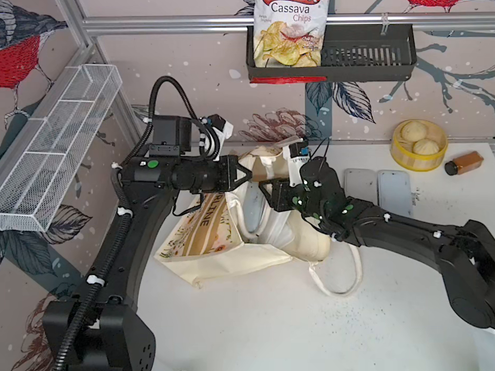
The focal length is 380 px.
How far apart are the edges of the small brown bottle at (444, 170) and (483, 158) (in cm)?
12.7
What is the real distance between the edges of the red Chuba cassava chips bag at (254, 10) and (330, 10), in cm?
17.1
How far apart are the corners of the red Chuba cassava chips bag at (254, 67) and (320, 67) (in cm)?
15.7
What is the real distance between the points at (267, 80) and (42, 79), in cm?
50.1
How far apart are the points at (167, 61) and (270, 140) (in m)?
0.394
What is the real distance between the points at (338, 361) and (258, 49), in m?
0.730
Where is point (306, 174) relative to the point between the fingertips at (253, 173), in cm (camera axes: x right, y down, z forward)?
11.1, 0.1, -8.1
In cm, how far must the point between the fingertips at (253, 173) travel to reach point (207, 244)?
17.7
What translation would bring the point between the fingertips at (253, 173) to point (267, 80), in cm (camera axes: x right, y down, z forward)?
1.7, -23.0, 14.7
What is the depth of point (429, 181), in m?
1.130
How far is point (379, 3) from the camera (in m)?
0.950
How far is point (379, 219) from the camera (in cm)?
65.7
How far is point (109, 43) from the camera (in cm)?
100.2
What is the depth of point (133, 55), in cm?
102.8
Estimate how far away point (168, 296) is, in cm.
90.9
